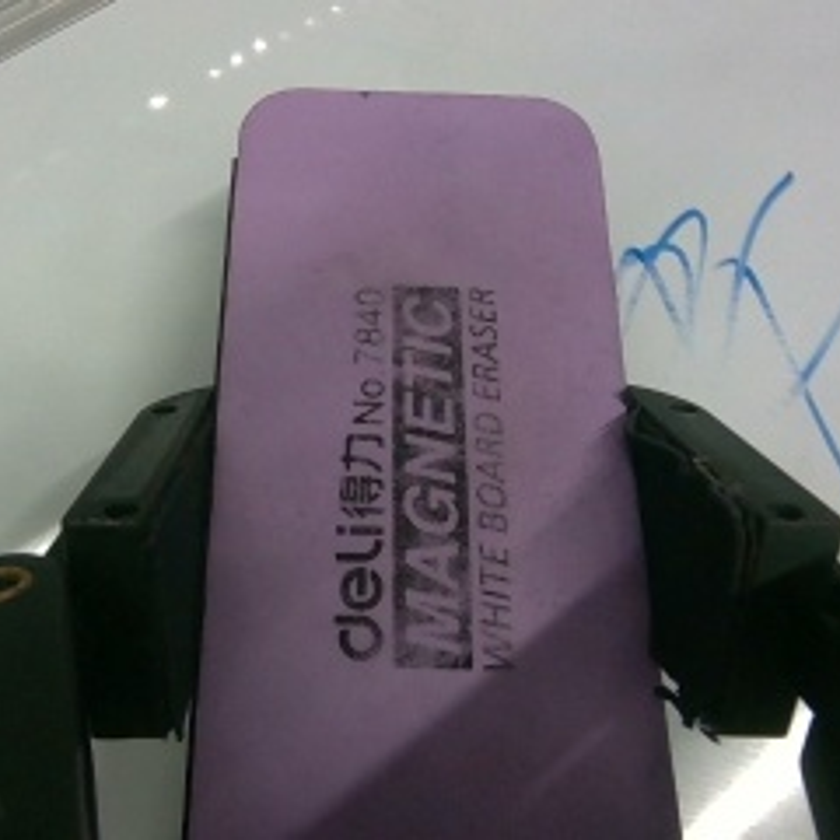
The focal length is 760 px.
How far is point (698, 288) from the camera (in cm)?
13.1
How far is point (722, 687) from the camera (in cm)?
6.9
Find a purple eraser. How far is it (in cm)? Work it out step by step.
Position in the image: (428, 673)
Edge pixels: (218, 465), (628, 465)
Size in pixels = 628 - 218 = 410 px
Physical size ≈ 4.5 cm
Distance = focal length * physical size / size in pixels = 760 * 4.5 / 410 = 8.3 cm
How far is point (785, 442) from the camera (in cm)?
12.1
